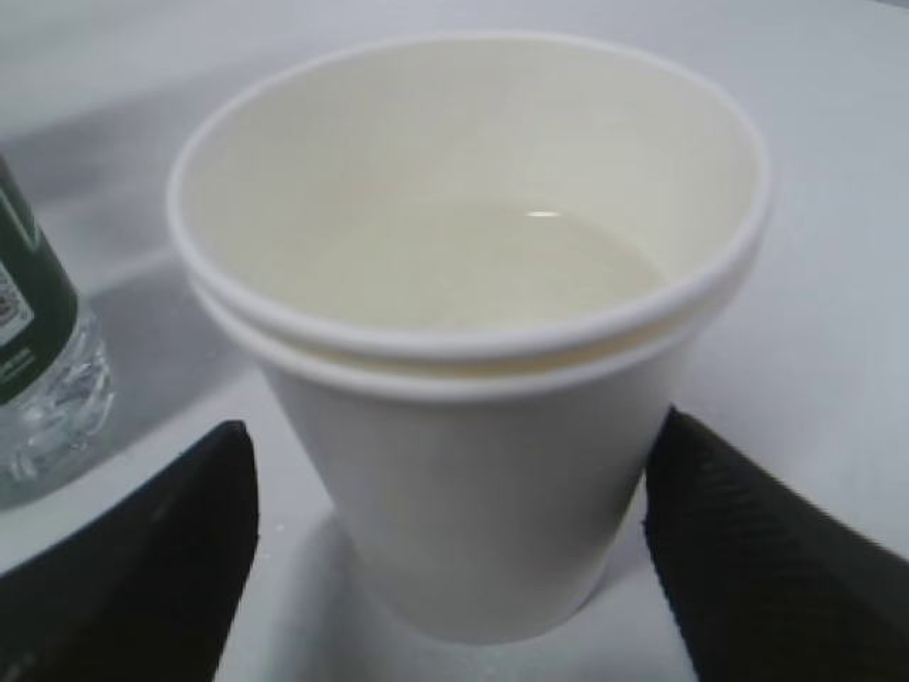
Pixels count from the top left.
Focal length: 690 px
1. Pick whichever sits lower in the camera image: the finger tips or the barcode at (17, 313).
The finger tips are lower in the camera image.
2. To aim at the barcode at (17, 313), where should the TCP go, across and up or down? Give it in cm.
Jog 8.6 cm to the left and 1.5 cm up.
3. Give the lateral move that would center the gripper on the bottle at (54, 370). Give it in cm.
From here, 8.6 cm to the left.
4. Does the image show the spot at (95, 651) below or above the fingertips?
The spot at (95, 651) appears below the fingertips in the image.
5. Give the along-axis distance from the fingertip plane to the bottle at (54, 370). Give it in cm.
About 3.8 cm along the axis.
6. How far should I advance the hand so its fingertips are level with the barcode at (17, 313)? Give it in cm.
Around 3.1 cm to go.
